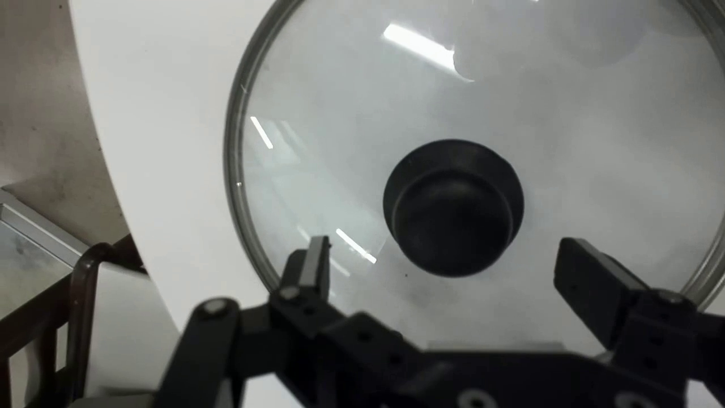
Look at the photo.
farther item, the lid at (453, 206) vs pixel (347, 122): pixel (347, 122)
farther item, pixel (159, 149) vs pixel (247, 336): pixel (159, 149)
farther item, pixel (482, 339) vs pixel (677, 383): pixel (482, 339)
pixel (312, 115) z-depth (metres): 0.22
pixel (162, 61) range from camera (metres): 0.23
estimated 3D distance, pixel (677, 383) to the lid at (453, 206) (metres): 0.09
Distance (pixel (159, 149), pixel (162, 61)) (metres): 0.05
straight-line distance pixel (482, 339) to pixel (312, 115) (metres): 0.16
